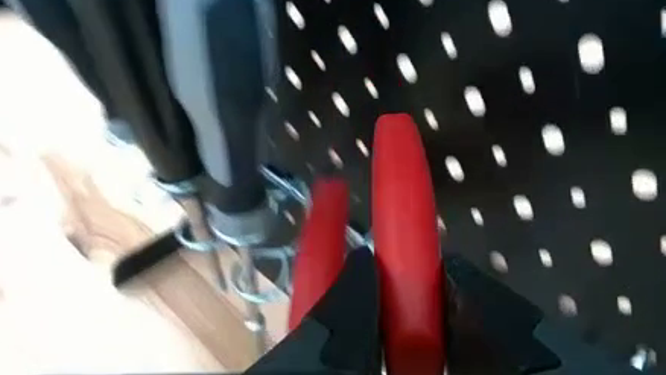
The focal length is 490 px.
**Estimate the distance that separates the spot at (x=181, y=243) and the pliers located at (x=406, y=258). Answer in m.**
That's roughly 0.262m.

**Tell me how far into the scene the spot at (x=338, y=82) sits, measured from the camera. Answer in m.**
It's 0.181m away.

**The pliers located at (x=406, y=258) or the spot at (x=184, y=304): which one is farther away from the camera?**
The spot at (x=184, y=304) lies farther out.

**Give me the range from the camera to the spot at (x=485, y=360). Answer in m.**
0.073m.

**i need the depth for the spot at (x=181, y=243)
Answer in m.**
The spot at (x=181, y=243) sits about 0.331m away.

